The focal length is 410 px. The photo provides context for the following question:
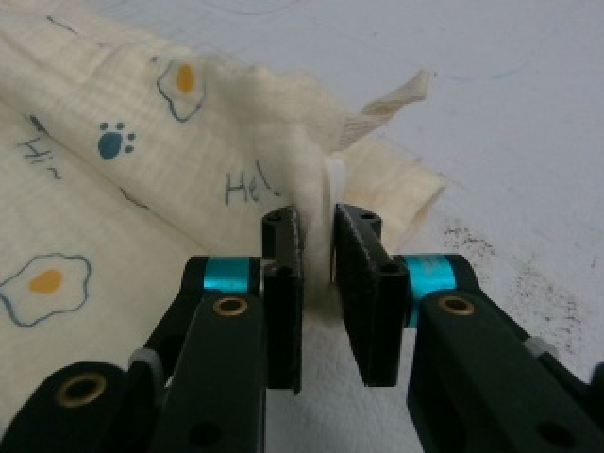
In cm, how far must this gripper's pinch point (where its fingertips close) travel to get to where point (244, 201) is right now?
2.3

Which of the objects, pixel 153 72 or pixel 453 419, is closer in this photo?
pixel 453 419

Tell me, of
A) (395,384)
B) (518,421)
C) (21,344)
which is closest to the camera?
(518,421)

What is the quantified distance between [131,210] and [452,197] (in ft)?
0.401

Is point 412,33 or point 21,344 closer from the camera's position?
point 21,344

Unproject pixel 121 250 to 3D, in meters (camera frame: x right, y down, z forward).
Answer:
(-0.063, 0.008, 0.140)

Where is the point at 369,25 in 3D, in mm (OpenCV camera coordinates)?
(39, -118, 242)

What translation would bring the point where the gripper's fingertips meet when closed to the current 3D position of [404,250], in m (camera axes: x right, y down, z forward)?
(0.032, 0.001, 0.023)

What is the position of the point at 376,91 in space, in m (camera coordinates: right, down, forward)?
(0.036, -0.066, 0.201)

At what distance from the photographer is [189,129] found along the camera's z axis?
0.133 meters

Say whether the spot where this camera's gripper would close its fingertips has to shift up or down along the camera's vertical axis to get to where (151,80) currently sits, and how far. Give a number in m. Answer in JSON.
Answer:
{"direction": "up", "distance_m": 0.061}

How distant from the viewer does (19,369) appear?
0.113 meters

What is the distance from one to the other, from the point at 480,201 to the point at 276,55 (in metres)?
0.129

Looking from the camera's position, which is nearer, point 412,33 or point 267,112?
point 267,112

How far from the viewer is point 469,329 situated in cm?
6.3

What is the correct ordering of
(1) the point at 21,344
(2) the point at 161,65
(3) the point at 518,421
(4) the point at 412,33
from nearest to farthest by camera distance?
(3) the point at 518,421 < (1) the point at 21,344 < (2) the point at 161,65 < (4) the point at 412,33

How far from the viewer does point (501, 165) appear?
17.3 centimetres

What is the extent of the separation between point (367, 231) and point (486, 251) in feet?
0.249

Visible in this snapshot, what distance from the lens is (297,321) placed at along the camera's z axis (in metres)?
0.075

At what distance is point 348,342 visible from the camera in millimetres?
114

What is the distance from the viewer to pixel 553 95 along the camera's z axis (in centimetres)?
20.4

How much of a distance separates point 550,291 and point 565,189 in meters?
0.051

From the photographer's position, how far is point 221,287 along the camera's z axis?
7.8cm

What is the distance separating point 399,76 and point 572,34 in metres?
0.113

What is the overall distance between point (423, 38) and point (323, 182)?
169mm

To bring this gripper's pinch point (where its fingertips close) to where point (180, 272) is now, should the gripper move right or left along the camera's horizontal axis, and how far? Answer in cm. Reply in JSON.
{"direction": "left", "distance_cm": 4.1}

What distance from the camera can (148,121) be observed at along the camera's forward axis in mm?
141
